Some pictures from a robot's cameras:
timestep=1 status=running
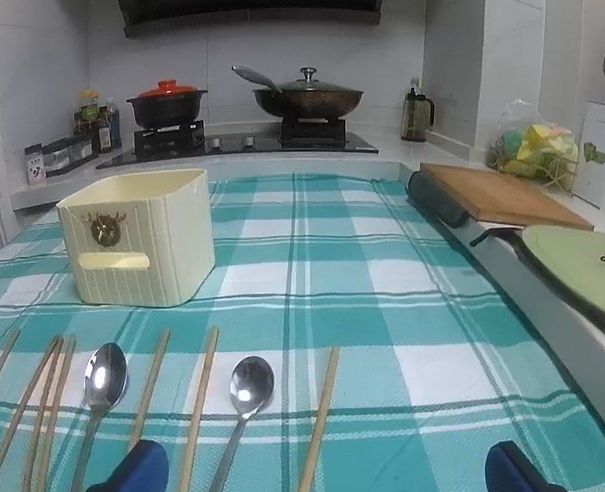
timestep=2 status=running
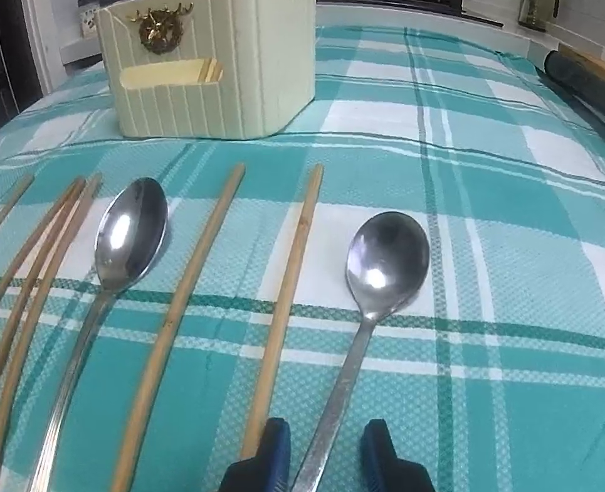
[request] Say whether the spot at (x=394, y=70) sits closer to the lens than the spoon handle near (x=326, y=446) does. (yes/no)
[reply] No
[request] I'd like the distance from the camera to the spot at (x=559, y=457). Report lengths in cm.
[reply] 9.9
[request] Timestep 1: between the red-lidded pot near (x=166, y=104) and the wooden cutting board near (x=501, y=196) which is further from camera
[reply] red-lidded pot
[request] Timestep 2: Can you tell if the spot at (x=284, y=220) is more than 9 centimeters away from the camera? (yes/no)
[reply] Yes
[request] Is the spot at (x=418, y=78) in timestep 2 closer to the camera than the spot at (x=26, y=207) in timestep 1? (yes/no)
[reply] Yes
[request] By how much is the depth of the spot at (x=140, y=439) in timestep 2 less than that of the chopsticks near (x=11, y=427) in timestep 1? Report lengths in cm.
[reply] 11.4
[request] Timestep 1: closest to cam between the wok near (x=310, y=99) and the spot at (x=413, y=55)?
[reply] wok near (x=310, y=99)
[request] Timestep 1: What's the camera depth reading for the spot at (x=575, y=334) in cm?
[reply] 26.5
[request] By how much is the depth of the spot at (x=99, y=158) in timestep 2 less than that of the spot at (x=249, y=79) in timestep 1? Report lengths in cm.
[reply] 55.3
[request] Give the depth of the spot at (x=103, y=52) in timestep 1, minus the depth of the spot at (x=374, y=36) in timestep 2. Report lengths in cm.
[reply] 59.4
